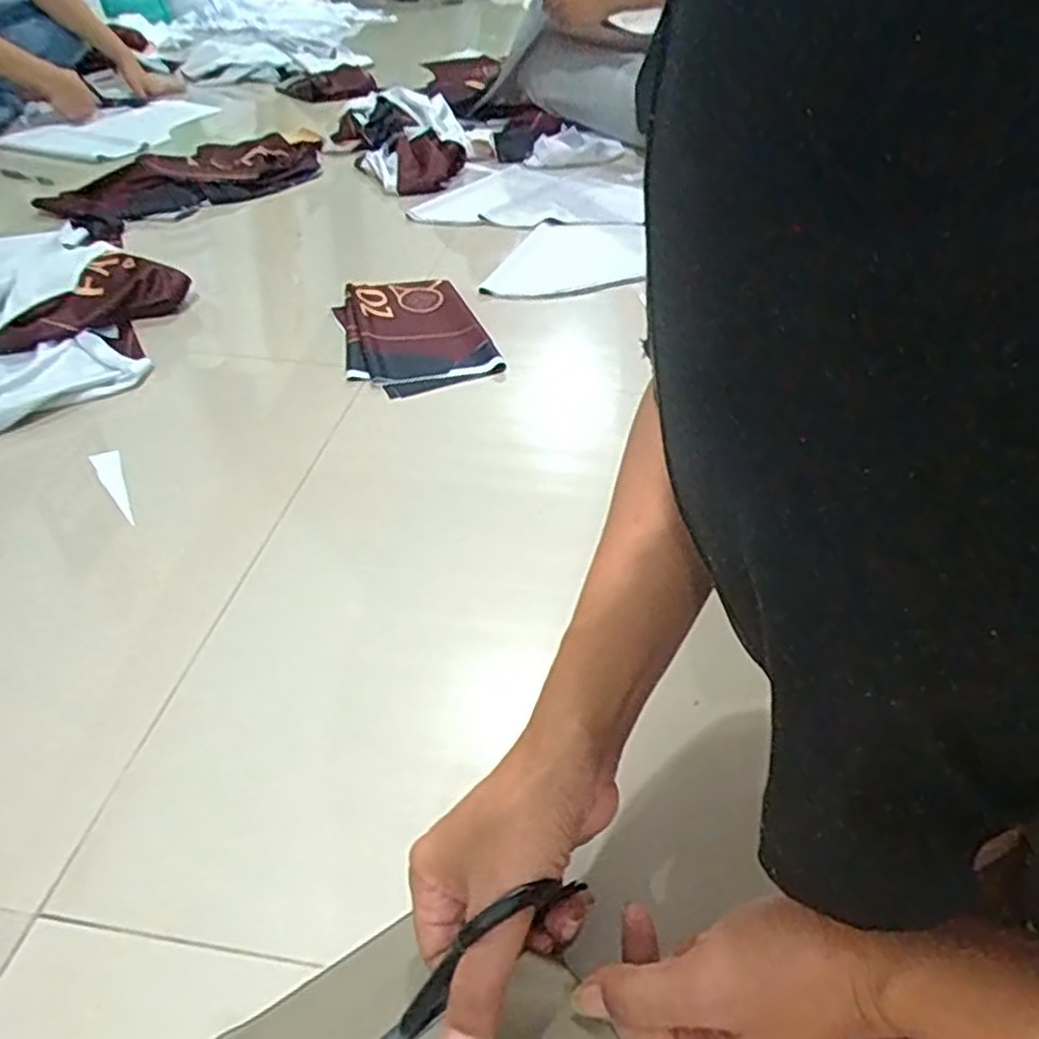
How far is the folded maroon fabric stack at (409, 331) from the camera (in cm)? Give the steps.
Endpoints: (345, 362), (505, 362)
Physical size ≈ 19.1 cm
Size in pixels = 505 - 345 = 160 px
Focal length ≈ 760 px
Depth = focal length · physical size / size in pixels = 760 · 19.1 / 160 = 90.7 cm
